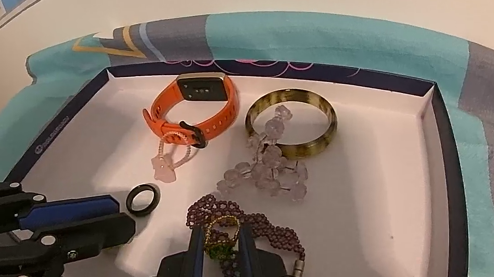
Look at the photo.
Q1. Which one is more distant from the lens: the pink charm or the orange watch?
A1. orange watch

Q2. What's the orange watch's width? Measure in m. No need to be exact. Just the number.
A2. 0.07

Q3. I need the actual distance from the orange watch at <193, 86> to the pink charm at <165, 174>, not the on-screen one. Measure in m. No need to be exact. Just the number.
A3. 0.08

